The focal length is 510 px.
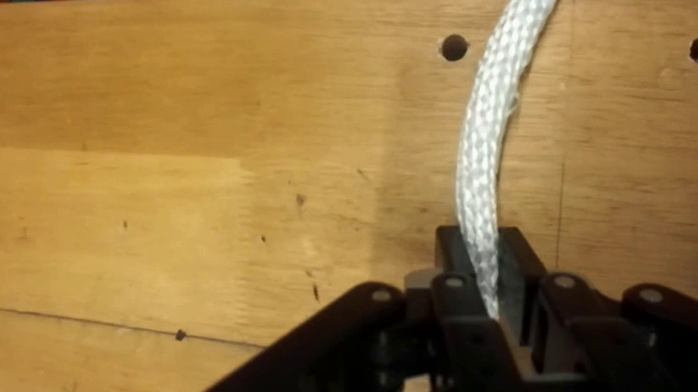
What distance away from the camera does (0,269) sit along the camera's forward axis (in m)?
0.255

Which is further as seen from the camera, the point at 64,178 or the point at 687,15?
the point at 64,178

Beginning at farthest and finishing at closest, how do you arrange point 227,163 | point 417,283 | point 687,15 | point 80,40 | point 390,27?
point 80,40
point 227,163
point 390,27
point 687,15
point 417,283

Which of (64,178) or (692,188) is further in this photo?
(64,178)

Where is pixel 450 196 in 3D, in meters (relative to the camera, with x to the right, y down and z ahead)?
(0.037, 0.000, 0.184)

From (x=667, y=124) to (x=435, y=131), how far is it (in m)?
0.076

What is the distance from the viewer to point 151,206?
226 mm

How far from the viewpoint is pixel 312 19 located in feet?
0.652

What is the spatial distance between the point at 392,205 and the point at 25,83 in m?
0.181

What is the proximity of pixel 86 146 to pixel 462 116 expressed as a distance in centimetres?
16.6

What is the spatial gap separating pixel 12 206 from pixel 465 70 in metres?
0.215

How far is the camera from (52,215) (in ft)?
0.799

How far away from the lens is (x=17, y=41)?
0.808 ft

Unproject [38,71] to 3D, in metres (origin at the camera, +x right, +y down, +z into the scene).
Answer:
(-0.140, -0.057, 0.243)

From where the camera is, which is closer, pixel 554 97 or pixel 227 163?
pixel 554 97

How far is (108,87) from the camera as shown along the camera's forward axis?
0.231 m

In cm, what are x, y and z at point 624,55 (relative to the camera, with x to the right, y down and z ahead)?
(9.1, -4.6, 16.3)

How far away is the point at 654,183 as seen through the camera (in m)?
0.162

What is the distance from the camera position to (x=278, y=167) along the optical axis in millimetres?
206

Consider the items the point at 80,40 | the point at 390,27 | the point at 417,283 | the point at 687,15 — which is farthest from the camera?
the point at 80,40

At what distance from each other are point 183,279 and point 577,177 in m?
0.161

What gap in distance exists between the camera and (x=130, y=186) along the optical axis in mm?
229

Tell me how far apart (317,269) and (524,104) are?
99mm
